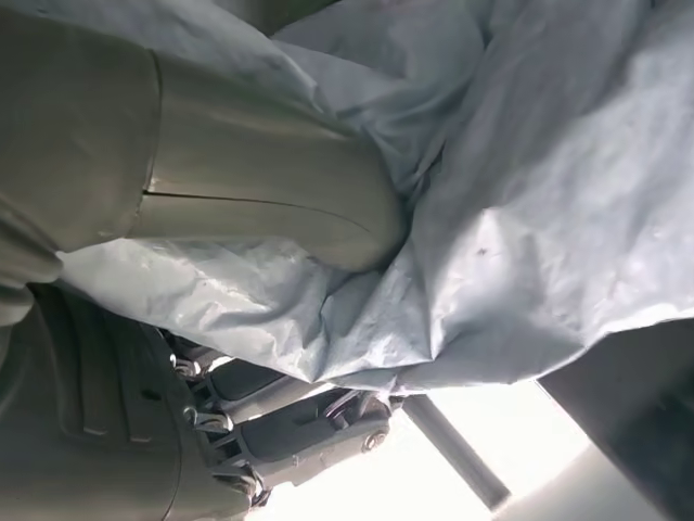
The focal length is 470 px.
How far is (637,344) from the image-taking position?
339 millimetres

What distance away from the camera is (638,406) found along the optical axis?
0.338 metres

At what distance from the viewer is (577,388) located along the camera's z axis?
348 mm

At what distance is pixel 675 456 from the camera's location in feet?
1.094

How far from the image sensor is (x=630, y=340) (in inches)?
13.36

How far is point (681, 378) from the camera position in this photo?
13.06 inches

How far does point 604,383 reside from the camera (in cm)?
34.4

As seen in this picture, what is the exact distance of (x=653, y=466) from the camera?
13.26 inches
